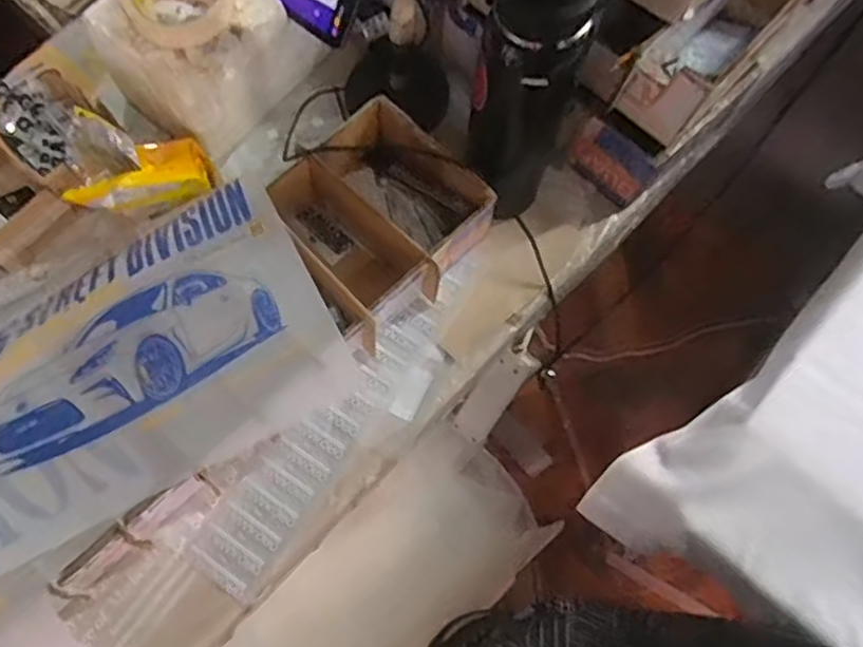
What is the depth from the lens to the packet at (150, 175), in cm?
63.8
